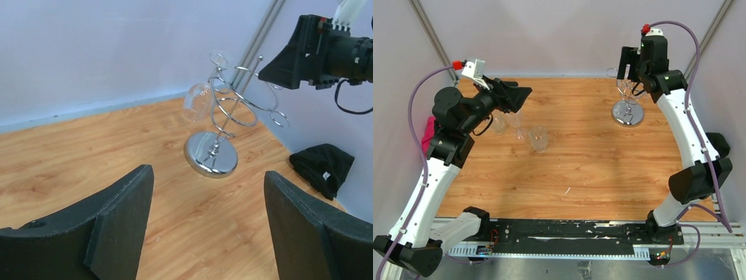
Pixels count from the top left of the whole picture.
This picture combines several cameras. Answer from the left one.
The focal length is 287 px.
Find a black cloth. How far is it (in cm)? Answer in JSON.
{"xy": [322, 166], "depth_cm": 80.6}
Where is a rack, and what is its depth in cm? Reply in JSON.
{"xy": [214, 156], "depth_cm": 73.9}
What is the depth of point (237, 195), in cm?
70.5
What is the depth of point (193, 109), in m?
0.726
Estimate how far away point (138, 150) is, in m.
0.685
